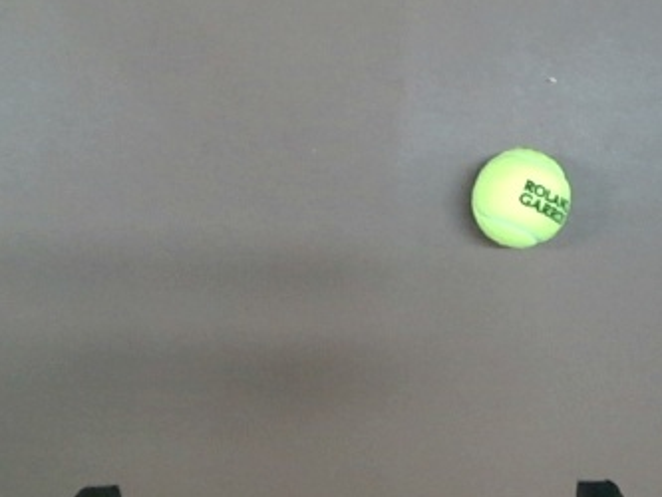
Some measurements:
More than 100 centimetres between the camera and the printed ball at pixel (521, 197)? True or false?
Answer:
False.
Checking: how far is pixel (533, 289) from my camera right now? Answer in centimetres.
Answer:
That's 56.1 centimetres.
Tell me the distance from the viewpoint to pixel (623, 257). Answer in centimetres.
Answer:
55.0 centimetres from the camera.
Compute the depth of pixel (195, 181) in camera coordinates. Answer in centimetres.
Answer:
Roughly 59.1 centimetres from the viewpoint.
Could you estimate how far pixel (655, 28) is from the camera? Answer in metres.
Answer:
I'd say 0.532 metres.
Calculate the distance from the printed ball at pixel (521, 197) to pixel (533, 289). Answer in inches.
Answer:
Close to 3.6 inches.
